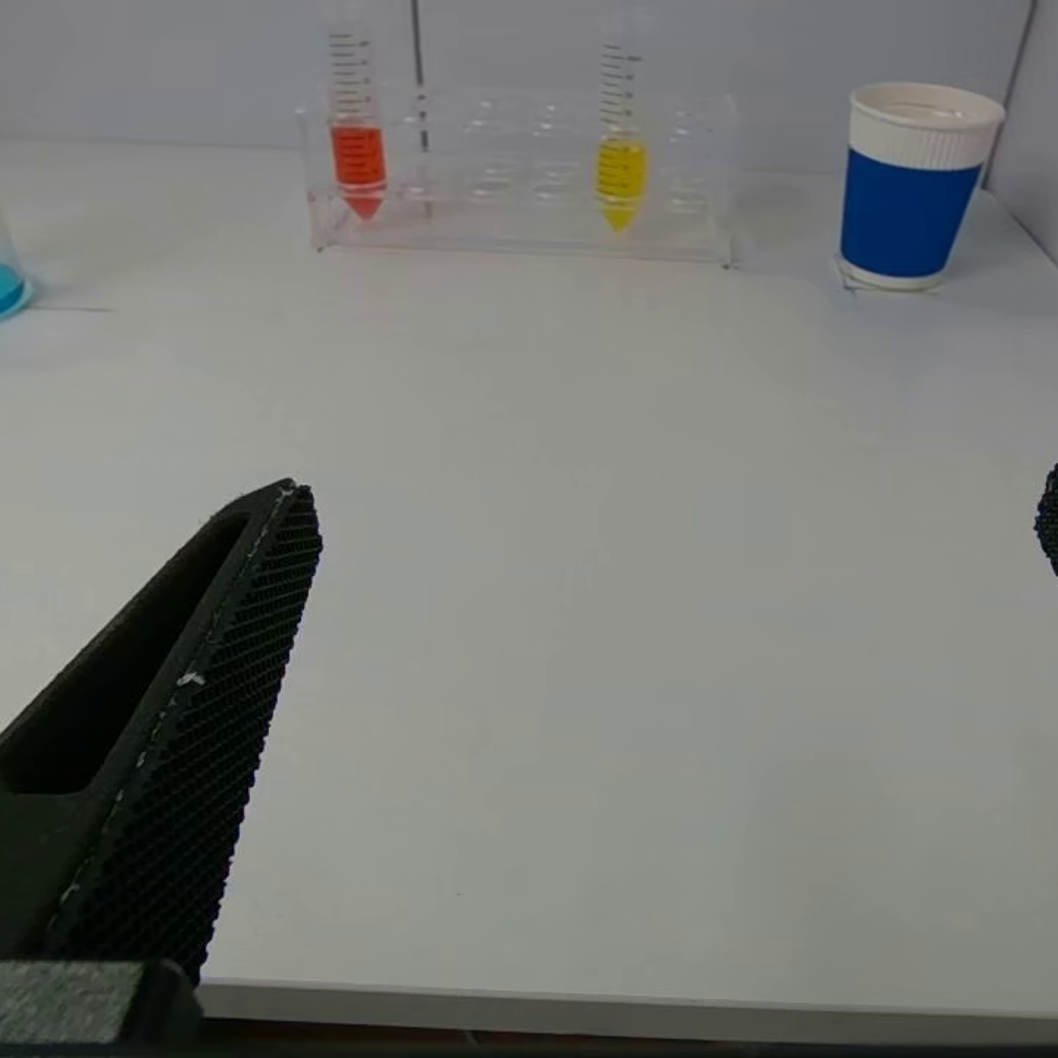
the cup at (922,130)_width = 6.4 centimeters.
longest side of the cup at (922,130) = 10.8 centimeters.
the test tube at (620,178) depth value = 52.0 centimeters.
